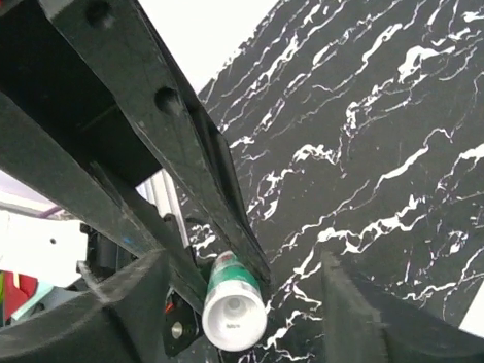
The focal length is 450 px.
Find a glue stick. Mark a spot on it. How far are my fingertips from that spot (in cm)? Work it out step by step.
Where the fingertips would meet: pixel (241, 259), depth ≈ 14.9 cm
Glue stick: pixel (233, 317), depth ≈ 14.5 cm
Forward = object depth - fingertip depth = 14.5 - 14.9 = -0.4 cm
Right of the fingertips ≈ -0.3 cm
Down from the fingertips ≈ 1.9 cm
Distance = √(forward² + right² + down²) = √((-0.4)² + (-0.3)² + 1.9²) = 2.0 cm
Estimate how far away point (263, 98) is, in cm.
59.0
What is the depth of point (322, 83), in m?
0.520
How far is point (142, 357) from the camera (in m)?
0.113
